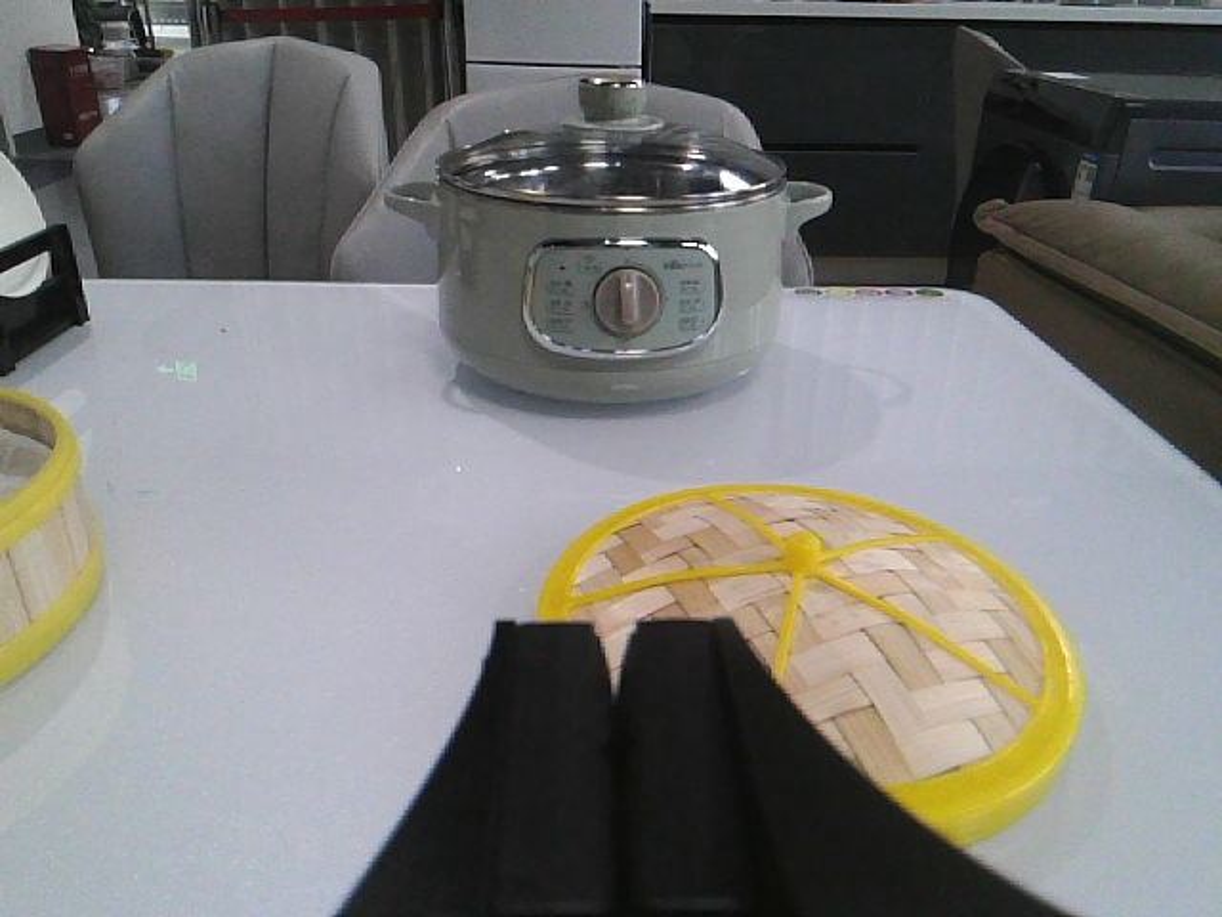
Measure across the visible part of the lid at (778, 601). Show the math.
Physical size ≈ 21.7 cm
Endpoints: (605, 519), (1073, 743)
Size in pixels = √((1073 − 605)² + (743 − 519)²) = 519 px
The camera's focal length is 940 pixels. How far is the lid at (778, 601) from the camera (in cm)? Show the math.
Distance from the camera = focal length × physical size ÷ size in pixels = 940 × 21.7 ÷ 519 = 39.3 cm
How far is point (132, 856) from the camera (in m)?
0.303
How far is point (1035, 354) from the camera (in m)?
0.739
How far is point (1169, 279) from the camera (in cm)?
122.0
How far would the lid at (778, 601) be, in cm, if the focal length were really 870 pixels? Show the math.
Distance from the camera = focal length × physical size ÷ size in pixels = 870 × 21.7 ÷ 519 = 36.4 cm
